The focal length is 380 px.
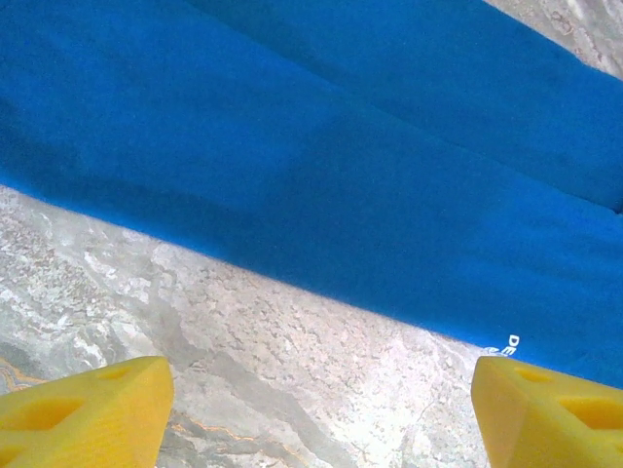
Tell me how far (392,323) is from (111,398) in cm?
16.5

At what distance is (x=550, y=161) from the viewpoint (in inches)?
10.25

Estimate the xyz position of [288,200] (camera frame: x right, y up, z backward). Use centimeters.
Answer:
(-1.4, 1.7, -19.4)

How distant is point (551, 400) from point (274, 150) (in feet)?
0.52

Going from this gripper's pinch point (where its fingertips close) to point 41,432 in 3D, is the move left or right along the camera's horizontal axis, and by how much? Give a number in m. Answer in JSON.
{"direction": "left", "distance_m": 0.044}

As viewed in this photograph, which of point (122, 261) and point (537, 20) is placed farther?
point (537, 20)

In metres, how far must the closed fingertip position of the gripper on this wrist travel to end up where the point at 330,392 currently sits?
0.11

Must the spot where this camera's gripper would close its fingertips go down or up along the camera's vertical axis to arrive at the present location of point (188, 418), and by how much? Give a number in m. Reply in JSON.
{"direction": "down", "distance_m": 0.048}

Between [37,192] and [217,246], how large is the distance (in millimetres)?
77

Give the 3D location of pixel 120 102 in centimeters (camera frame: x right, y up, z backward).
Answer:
(-9.0, 6.0, -17.3)

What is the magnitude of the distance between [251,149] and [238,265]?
58 mm

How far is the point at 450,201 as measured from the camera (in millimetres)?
225

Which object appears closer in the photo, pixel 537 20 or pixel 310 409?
pixel 310 409

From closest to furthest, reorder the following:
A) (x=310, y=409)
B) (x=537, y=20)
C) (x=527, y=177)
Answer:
1. (x=310, y=409)
2. (x=527, y=177)
3. (x=537, y=20)

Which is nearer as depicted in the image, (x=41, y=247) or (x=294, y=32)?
(x=41, y=247)

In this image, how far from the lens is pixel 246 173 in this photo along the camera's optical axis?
189mm

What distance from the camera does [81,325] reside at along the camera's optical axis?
0.16m

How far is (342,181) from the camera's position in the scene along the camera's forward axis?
20.4cm

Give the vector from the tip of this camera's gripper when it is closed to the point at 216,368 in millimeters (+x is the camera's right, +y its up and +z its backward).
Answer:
(-48, -27, -85)

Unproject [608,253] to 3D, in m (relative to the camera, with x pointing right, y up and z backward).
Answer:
(0.203, -0.013, -0.262)

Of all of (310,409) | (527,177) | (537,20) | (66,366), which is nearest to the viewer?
(66,366)

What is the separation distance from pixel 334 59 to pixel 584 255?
0.21 m

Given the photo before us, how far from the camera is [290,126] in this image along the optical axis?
198 mm

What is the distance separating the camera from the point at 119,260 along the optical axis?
0.555 feet

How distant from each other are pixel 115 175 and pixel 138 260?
0.130 ft

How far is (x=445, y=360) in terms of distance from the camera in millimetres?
221

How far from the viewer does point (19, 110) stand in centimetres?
15.8
